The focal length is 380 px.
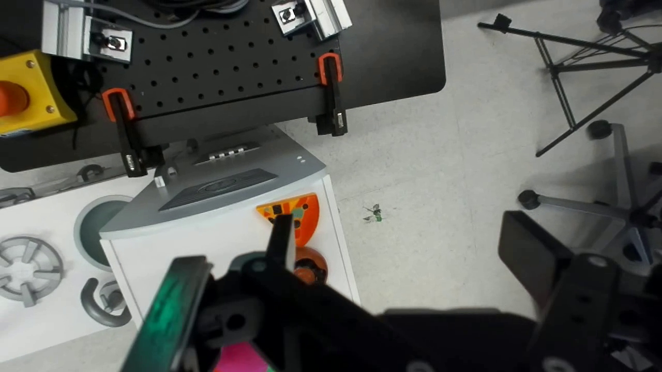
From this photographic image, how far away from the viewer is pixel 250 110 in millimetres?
498

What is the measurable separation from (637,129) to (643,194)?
258 millimetres

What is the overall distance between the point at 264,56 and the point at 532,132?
119.5 cm

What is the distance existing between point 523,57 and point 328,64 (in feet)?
3.538

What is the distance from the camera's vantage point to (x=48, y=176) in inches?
43.03

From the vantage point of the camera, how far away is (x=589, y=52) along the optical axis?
1231 mm

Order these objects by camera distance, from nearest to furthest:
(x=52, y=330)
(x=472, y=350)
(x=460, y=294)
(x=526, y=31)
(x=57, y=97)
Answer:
(x=472, y=350) → (x=57, y=97) → (x=52, y=330) → (x=526, y=31) → (x=460, y=294)

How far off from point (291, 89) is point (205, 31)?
12.4cm

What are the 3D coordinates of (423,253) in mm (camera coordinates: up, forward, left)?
(-249, 1387, -340)

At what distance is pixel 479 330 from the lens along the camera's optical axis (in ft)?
0.297

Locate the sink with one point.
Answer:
[95, 230]

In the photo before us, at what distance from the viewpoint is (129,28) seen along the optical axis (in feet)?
1.434

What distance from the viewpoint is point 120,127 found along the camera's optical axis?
44.4cm

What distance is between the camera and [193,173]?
60.3 cm

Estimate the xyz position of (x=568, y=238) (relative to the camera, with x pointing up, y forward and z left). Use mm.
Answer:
(-203, 1466, -919)

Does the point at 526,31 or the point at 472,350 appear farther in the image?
the point at 526,31

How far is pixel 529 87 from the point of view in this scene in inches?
51.98

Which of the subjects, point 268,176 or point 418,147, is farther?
point 418,147
